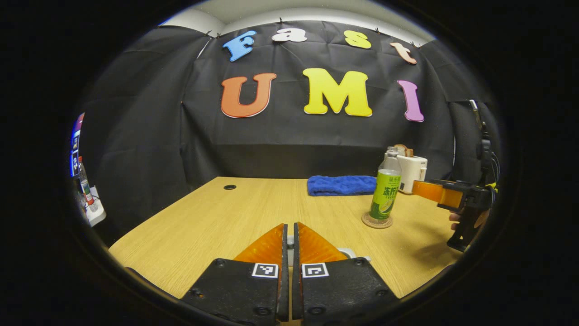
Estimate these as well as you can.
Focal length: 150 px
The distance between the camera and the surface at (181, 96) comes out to 55.6 centimeters.
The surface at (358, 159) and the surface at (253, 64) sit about 77.9 centimeters from each other.
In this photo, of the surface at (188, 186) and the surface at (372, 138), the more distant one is the surface at (188, 186).
